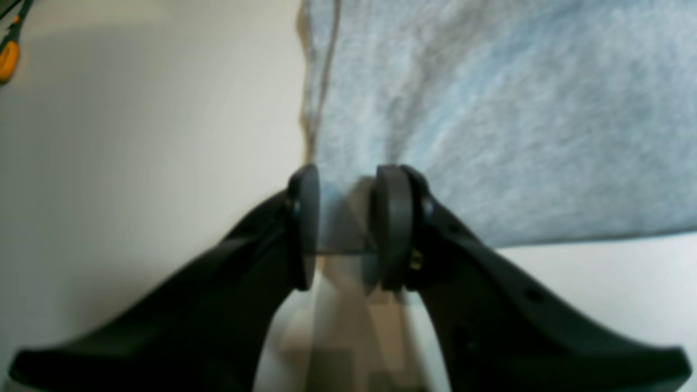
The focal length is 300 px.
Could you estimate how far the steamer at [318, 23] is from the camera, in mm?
I don't see the steamer anywhere in the frame.
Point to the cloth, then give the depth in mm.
[490, 109], 118 mm
